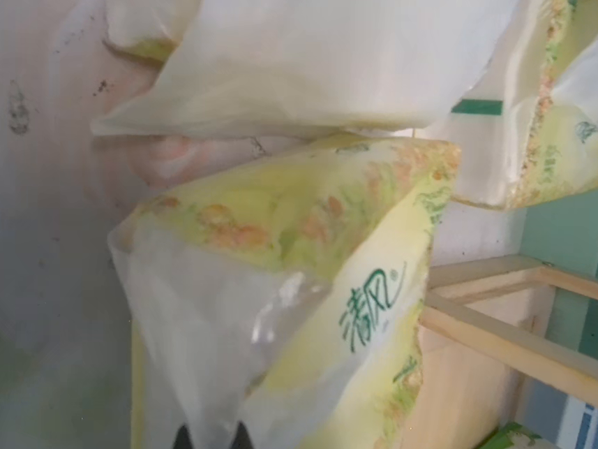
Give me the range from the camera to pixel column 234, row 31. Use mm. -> ~86 millimetres
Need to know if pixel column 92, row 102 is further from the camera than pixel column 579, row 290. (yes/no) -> no
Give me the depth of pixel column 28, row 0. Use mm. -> ~95 millimetres
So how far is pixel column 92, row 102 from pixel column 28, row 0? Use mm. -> ~27 millimetres
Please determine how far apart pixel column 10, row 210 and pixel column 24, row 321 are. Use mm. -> ~29 millimetres
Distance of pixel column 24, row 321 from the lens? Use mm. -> ~115 millimetres
